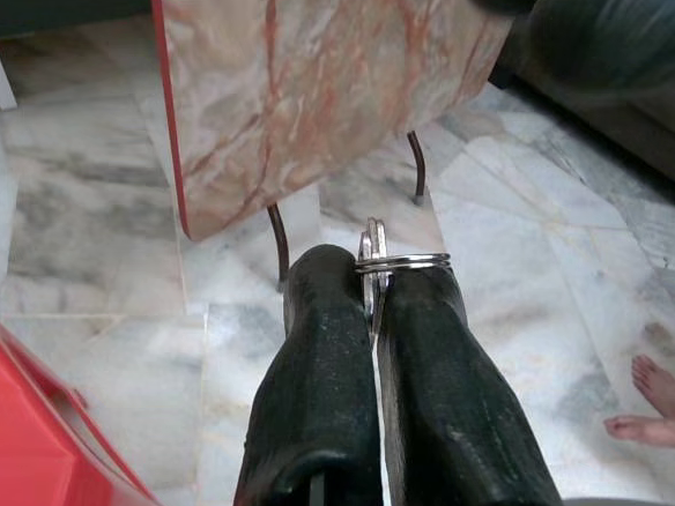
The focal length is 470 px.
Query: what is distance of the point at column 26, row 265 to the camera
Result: 923 mm.
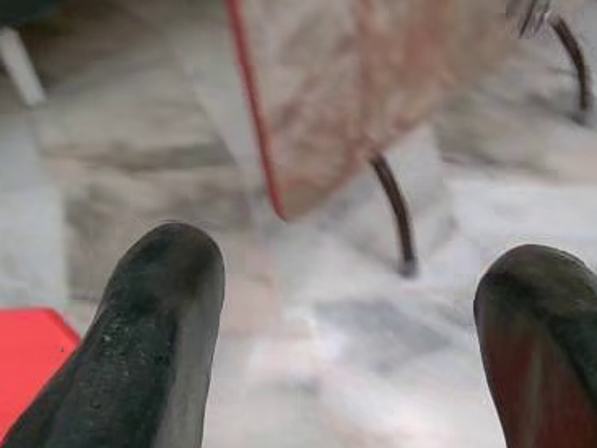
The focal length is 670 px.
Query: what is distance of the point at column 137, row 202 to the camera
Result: 1165 mm.
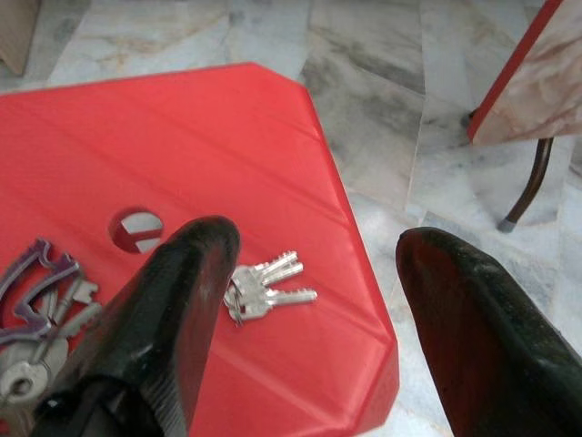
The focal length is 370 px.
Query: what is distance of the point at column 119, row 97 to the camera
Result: 280 mm.
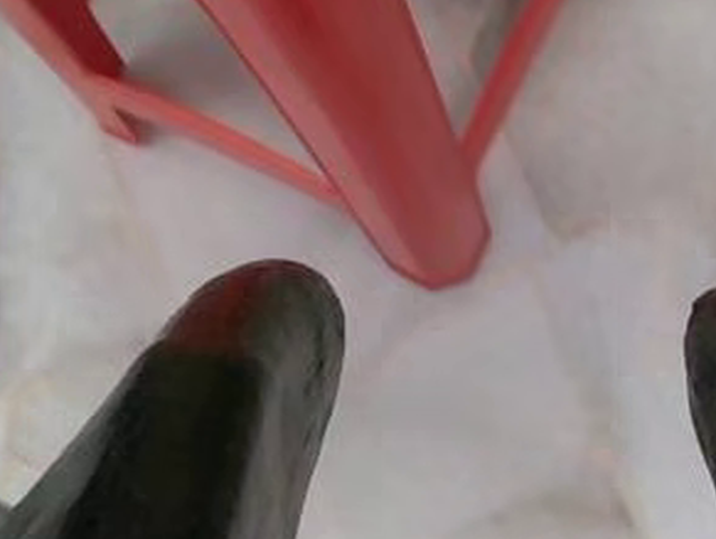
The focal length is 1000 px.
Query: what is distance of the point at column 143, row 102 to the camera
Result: 699 mm.
